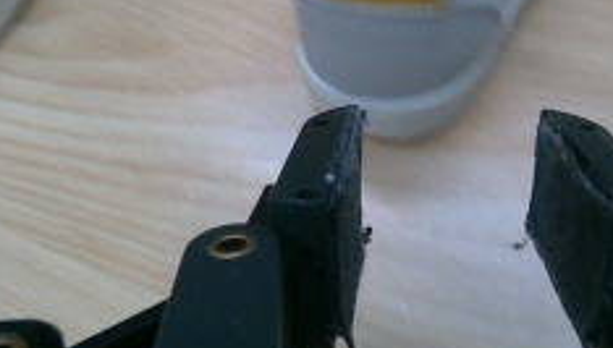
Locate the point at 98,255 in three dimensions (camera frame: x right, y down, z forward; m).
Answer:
(-0.060, 0.024, 0.183)

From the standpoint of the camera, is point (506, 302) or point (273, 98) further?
point (273, 98)

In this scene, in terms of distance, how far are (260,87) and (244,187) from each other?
1.54 inches

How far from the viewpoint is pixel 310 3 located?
0.494 feet

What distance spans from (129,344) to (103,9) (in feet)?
0.644

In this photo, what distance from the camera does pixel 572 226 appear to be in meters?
0.082

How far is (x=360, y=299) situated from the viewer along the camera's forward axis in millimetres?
159

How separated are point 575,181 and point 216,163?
0.130m

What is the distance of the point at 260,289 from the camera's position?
2.60 inches

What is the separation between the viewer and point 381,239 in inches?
6.52

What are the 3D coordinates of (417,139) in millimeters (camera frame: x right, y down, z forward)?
(36, -11, 179)

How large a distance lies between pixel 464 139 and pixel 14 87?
164 mm

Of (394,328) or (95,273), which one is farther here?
(95,273)

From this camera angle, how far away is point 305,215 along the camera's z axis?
0.076 metres

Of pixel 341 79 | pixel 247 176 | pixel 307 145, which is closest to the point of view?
pixel 307 145

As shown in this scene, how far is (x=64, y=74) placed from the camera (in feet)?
0.734

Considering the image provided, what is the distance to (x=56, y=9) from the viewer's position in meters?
0.243

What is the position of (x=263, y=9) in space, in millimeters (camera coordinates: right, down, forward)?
(-16, -64, 222)

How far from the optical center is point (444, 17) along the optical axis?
0.142 metres

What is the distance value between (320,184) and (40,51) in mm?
190

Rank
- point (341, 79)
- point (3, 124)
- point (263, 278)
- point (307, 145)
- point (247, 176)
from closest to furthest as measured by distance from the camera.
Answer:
point (263, 278) < point (307, 145) < point (341, 79) < point (247, 176) < point (3, 124)

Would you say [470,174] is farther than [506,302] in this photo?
Yes

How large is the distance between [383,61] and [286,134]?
5.0 cm
